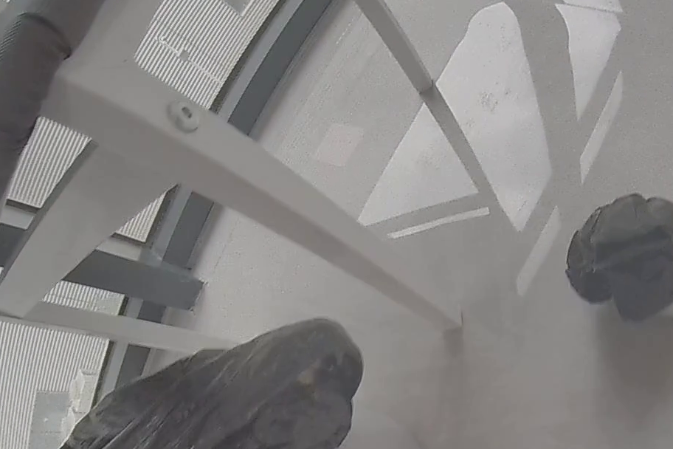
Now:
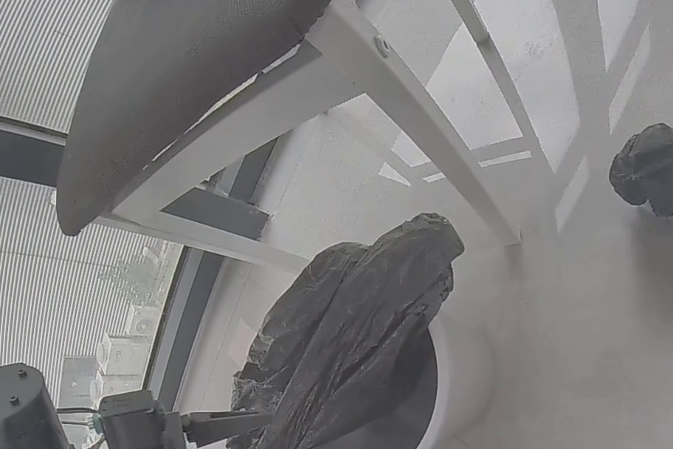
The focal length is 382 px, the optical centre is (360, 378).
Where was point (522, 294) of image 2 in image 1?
[464, 392]
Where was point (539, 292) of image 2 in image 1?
[484, 390]
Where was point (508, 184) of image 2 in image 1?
[452, 252]
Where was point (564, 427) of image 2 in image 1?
out of view
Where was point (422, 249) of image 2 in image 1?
[299, 380]
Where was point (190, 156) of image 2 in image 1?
[23, 262]
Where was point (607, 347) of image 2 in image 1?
out of view
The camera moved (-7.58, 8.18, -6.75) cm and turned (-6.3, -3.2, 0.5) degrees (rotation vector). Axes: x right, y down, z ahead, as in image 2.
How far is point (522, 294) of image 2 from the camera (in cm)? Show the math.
In image 1: (464, 392)
Lens distortion: too large to triangulate
Estimated depth: about 48.8 cm
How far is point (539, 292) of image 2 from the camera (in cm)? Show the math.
In image 1: (484, 390)
Lens distortion: too large to triangulate
Estimated depth: about 47.6 cm
